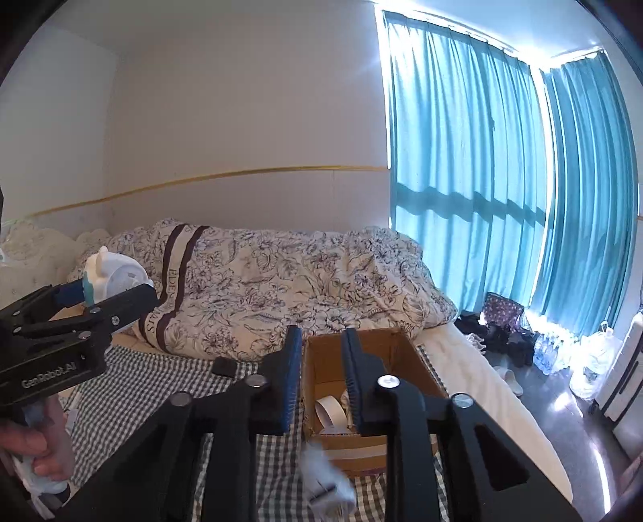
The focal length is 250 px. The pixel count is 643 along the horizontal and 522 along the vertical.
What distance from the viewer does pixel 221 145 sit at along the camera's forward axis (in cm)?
125.8

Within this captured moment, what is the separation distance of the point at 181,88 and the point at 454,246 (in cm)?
216.0

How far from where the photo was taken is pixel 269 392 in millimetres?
77

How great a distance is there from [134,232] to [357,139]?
1.30 metres

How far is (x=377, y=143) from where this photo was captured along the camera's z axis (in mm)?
1276

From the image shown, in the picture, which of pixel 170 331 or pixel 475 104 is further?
pixel 475 104

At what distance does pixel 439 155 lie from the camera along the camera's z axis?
53.31 inches

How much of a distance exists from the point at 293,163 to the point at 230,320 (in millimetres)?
953

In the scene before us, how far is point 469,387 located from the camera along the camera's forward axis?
0.49m

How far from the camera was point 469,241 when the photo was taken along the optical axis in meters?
1.52

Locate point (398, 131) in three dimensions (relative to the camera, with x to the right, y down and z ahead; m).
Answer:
(0.471, -0.849, 1.295)

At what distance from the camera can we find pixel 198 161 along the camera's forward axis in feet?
4.19

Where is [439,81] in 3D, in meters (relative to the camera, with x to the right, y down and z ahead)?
(0.792, -1.268, 1.169)

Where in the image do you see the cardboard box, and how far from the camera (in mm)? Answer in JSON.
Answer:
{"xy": [388, 347], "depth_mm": 555}

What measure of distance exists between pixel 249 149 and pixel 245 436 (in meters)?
1.48

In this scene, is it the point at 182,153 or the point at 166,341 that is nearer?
the point at 166,341

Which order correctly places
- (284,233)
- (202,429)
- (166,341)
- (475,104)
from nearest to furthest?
(202,429) → (166,341) → (284,233) → (475,104)

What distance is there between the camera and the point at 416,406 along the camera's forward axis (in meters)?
0.06
